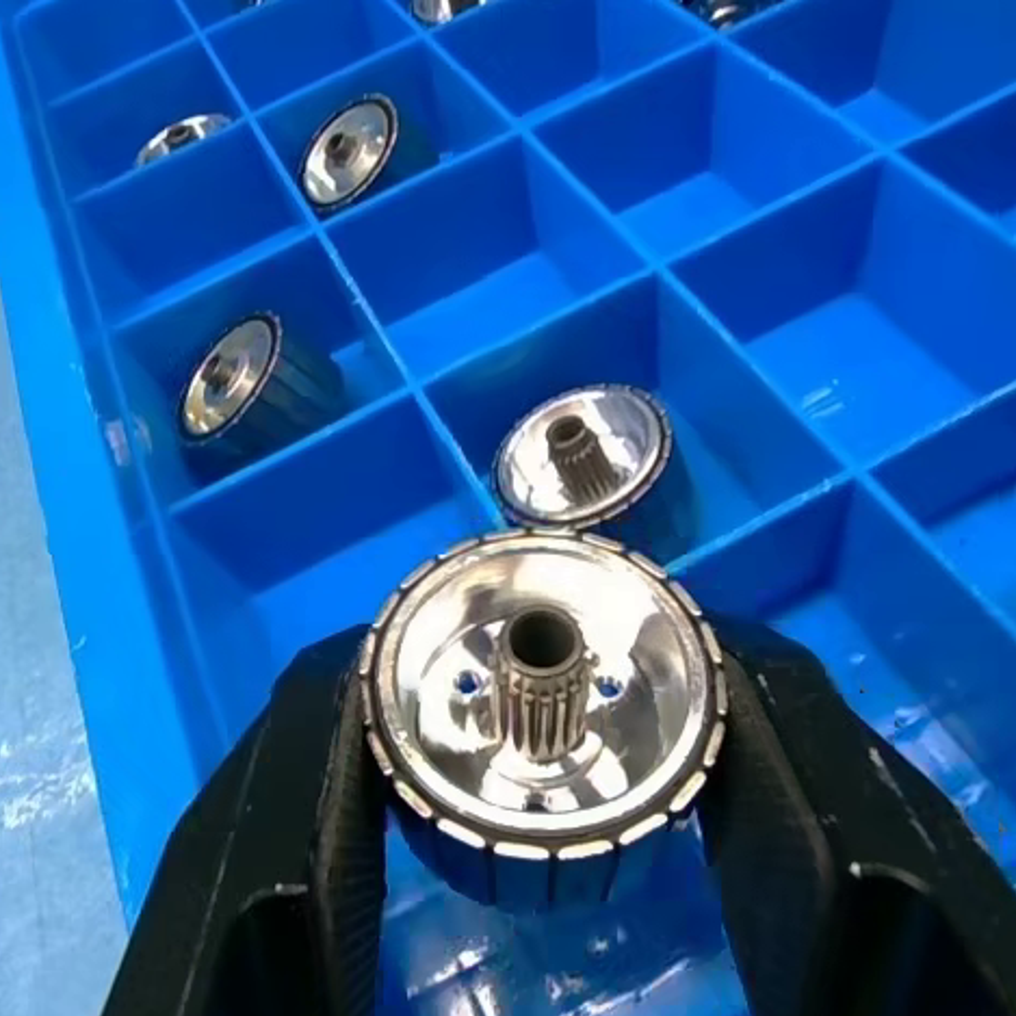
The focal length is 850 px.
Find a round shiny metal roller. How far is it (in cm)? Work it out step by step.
Pixel: (542, 672)
Endpoints: (516, 531), (578, 901)
Size in the image = sqrt((578 - 516)**2 + (901 - 531)**2) = 375 px
Actual size ~ 4.0 cm
Distance = focal length * actual size / size in the image = 850 * 4.0 / 375 = 9.1 cm
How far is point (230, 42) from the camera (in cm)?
24.3
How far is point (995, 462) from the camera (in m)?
0.147
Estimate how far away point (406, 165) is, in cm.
20.8
